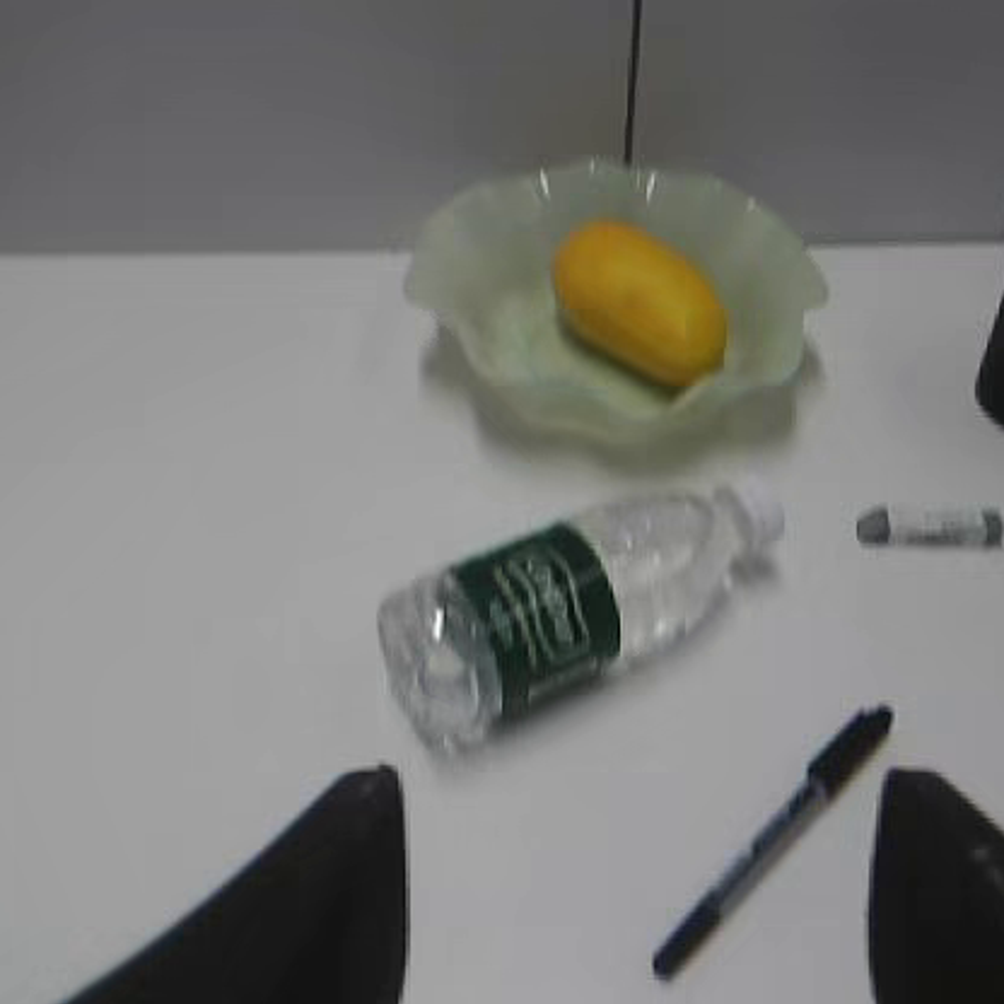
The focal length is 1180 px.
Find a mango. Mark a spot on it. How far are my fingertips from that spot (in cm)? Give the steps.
Where the fingertips would meet: at (631, 847), depth ≈ 12.0 cm
Mango: at (633, 295), depth ≈ 59.3 cm
Ahead = object depth - fingertip depth = 59.3 - 12.0 = 47.3 cm
Right of the fingertips ≈ 1.0 cm
Down from the fingertips ≈ -15.1 cm
Distance = √(ahead² + right² + down²) = √(47.3² + 1.0² + (-15.1)²) = 49.7 cm
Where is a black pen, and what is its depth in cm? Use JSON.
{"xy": [831, 771], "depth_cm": 44.7}
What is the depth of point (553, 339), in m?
0.64
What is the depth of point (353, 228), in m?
0.69
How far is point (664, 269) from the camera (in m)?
0.60
